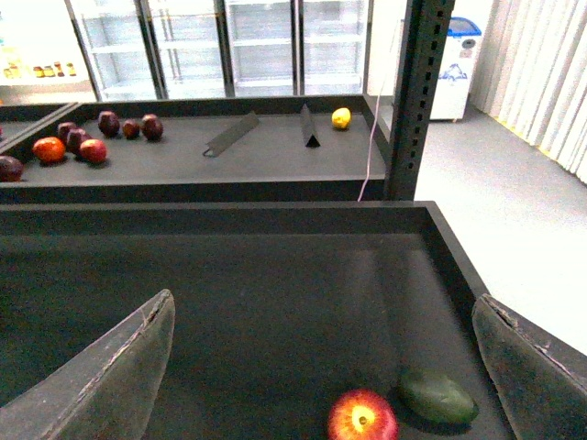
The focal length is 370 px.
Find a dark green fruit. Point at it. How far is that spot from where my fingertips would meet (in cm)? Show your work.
Where the fingertips would meet: pixel (322, 306), depth: about 10.0 cm
Dark green fruit: pixel (438, 395), depth: about 44.8 cm
Ahead = object depth - fingertip depth = 44.8 - 10.0 = 34.8 cm
Right of the fingertips: about 17.1 cm
Down from the fingertips: about 18.9 cm
Distance = sqrt(ahead^2 + right^2 + down^2) = sqrt(34.8^2 + 17.1^2 + 18.9^2) = 43.1 cm
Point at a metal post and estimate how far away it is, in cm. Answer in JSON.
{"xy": [417, 100], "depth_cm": 67.8}
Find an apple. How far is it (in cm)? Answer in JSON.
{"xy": [362, 417], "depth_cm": 40.7}
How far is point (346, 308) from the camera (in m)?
0.634
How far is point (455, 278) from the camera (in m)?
0.634
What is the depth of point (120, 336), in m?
0.078
